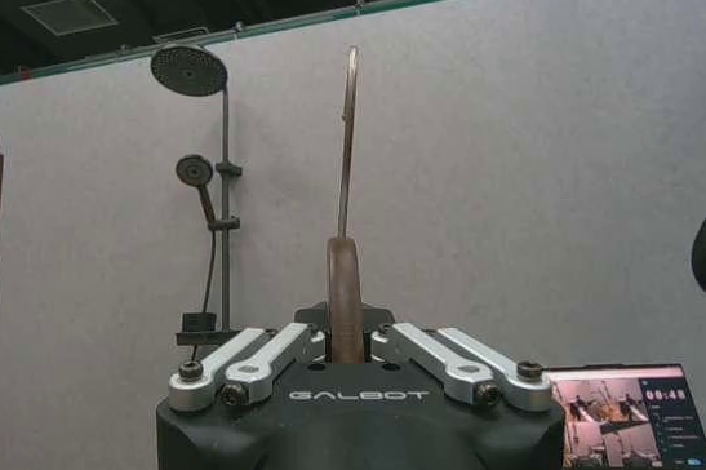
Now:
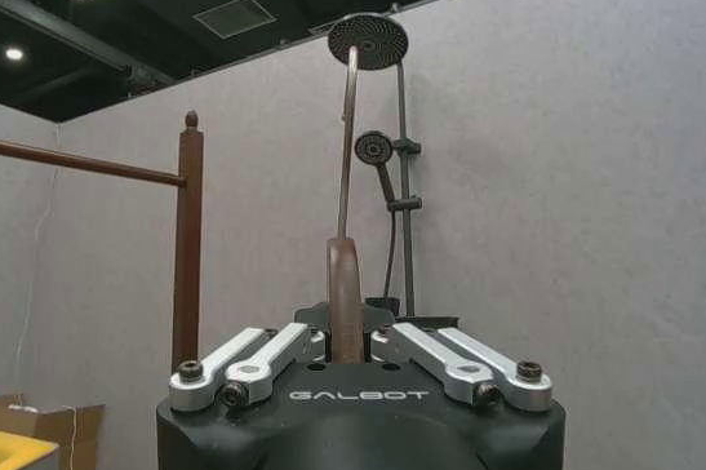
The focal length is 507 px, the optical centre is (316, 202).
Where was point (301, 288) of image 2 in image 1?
[121, 305]
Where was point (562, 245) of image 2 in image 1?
[358, 263]
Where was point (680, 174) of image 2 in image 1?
[448, 205]
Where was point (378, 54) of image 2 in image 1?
[199, 83]
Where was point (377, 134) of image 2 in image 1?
[198, 158]
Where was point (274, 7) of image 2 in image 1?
[115, 10]
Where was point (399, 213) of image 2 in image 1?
[219, 232]
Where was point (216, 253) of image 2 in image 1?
[30, 270]
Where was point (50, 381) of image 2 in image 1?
out of view
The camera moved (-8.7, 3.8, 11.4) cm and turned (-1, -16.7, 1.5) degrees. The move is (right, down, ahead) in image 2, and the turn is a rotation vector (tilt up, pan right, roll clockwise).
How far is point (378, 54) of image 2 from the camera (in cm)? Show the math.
Match in image 1: (199, 83)
Lens distortion: small
With the camera's turn undone = (199, 83) rotated by (1, 16.7, -1.5) degrees = (346, 78)
Shift in x = 346 − 378 = -32 px
Pixels from centre = 346 − 316 = 30 px
Depth = (focal length × move right − pixels from centre × move ahead) ÷ shift = (507 × (-8.7) − 30 × 11.4) ÷ (-32) = (-4410.9 − 342) ÷ (-32) = -4752.9 ÷ (-32) = 148.5 cm
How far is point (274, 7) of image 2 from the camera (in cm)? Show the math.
Match in image 1: (115, 10)
Lens distortion: small
With the camera's turn undone = (115, 10) rotated by (1, 16.7, -1.5) degrees = (267, 16)
Shift in y = 16 − 7 = 9 px, too small to triangulate
Estimated depth ≈ 438.4 cm
